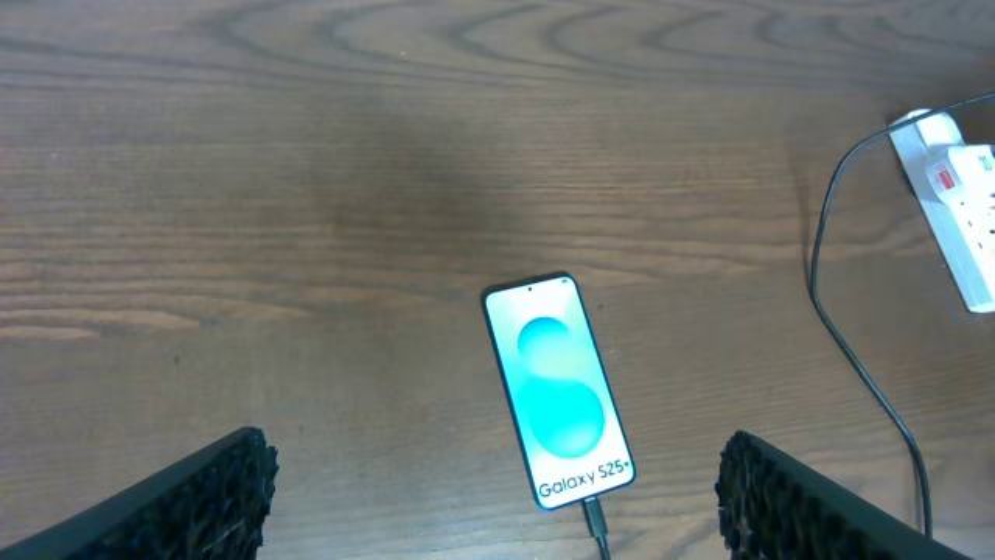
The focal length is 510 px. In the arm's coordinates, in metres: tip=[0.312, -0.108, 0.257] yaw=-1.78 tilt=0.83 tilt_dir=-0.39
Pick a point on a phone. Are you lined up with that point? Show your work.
Phone: pixel (565, 414)
Spot straight below the gripper: (419, 463)
Gap right in the image ≈ 0.100 m
Gap up in the image ≈ 0.035 m
Image right, in the arm's axes = (cos(yaw), sin(yaw)) = (cos(-1.78), sin(-1.78)) = (-0.208, -0.978)
Image up, in the arm's axes = (-sin(yaw), cos(yaw)) = (0.978, -0.208)
Move = gap right · image right + gap up · image up = 0.100 · (-0.208, -0.978) + 0.035 · (0.978, -0.208) = (0.013, -0.105) m
New position = tip + move = (0.312, -0.108) + (0.013, -0.105) = (0.325, -0.213) m
Distance to move = √(0.013² + (-0.105)²) = 0.106 m
Lined up (within 0.02 m)? 0.106 ≥ 0.02, so no
